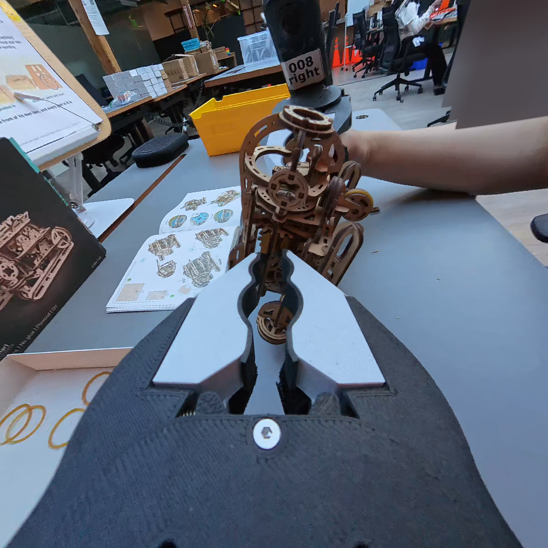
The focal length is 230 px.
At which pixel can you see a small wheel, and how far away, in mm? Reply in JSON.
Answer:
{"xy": [274, 323], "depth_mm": 173}

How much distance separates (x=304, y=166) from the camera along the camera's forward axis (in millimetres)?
134

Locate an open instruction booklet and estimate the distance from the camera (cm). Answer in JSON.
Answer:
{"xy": [177, 261], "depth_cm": 31.1}

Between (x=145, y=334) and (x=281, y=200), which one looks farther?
(x=145, y=334)

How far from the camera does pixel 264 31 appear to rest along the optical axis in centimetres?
180.3

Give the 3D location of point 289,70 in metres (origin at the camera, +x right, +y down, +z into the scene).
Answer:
(0.016, -0.207, 0.234)

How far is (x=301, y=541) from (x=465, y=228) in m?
0.342

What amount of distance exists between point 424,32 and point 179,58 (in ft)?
12.123

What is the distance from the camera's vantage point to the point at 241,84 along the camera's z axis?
5.170 feet

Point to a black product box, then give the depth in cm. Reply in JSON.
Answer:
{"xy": [35, 252], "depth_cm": 26.8}

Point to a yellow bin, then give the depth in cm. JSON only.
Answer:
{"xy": [237, 118], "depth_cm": 55.8}

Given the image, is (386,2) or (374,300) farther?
(386,2)

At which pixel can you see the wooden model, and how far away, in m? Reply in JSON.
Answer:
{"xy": [293, 192], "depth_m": 0.126}

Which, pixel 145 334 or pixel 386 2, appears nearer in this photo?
pixel 145 334

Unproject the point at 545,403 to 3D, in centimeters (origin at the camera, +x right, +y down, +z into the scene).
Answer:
(17.7, 8.5, 15.0)

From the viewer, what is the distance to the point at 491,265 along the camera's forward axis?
0.762ft

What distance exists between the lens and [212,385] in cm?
6.5

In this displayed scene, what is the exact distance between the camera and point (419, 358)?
0.601 feet

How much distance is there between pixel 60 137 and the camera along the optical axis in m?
0.356

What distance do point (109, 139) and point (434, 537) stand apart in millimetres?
3194

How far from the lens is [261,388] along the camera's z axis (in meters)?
0.187

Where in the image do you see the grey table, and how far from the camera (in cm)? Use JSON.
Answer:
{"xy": [444, 281], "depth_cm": 22.8}

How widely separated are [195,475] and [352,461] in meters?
0.031
